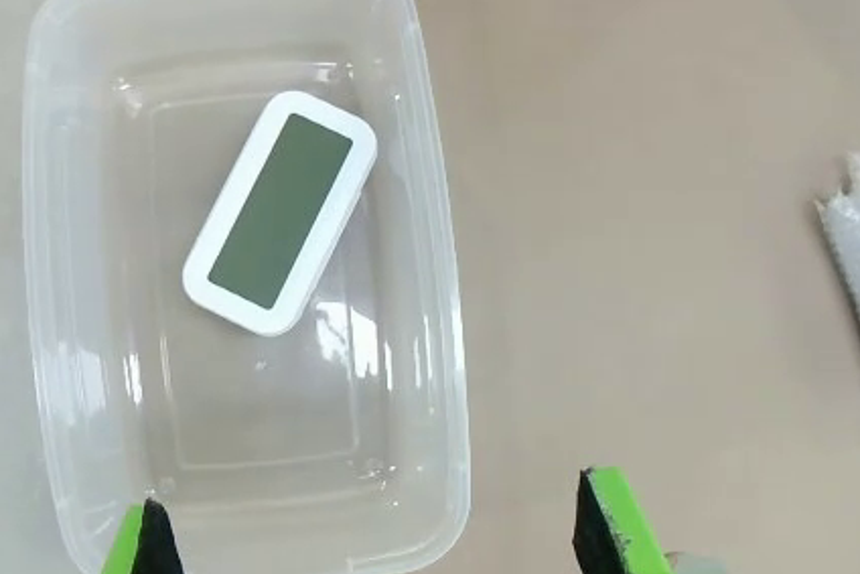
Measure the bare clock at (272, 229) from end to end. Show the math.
Physical span: about 13.8 cm
Edges: (227, 320), (334, 106)
Apparent span = sqrt((334 - 227)^2 + (320 - 106)^2) = 239 px
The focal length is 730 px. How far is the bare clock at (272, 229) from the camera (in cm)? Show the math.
Depth = focal length * physical span / apparent span = 730 * 13.8 / 239 = 42.2 cm
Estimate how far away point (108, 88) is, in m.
0.45
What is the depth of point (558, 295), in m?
0.47
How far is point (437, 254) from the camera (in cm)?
36.9
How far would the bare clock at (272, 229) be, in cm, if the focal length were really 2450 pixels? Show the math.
Depth = focal length * physical span / apparent span = 2450 * 13.8 / 239 = 141.5 cm
